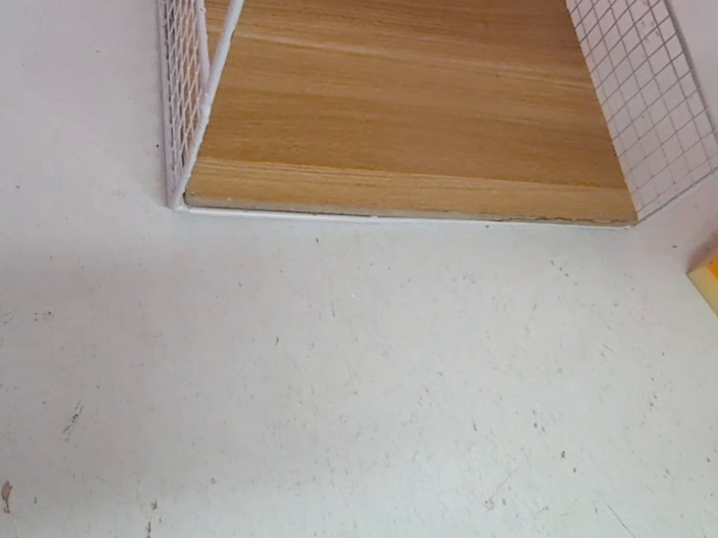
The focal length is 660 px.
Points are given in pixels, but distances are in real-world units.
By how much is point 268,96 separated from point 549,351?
0.679 feet

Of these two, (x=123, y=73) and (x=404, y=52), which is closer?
(x=123, y=73)

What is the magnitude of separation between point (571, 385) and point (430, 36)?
219 mm

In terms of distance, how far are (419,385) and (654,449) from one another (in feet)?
0.496

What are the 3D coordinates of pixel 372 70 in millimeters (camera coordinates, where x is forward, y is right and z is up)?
(394, 8, 110)

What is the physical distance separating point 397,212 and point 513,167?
90 mm

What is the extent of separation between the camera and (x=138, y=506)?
10.61 inches

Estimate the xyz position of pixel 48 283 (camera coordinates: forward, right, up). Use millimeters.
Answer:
(289, -138, -6)

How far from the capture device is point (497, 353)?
1.210 ft

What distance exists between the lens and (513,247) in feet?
1.322

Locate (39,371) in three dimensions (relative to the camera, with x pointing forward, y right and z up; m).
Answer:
(0.274, -0.135, -0.040)

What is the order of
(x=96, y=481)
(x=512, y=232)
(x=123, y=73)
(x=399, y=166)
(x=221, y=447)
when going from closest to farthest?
(x=96, y=481) < (x=221, y=447) < (x=123, y=73) < (x=399, y=166) < (x=512, y=232)

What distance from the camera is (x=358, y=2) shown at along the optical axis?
41.2cm

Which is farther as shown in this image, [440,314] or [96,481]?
[440,314]

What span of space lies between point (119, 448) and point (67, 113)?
158mm

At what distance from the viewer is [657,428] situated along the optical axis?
0.394 m

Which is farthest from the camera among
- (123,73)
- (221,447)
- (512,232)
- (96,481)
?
(512,232)

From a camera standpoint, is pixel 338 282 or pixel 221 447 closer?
pixel 221 447

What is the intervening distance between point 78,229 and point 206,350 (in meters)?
0.080

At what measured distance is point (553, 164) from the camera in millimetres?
426

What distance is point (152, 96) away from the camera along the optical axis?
1.134ft

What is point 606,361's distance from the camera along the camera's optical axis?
39.9cm

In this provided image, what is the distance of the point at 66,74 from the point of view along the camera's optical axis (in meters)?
0.331
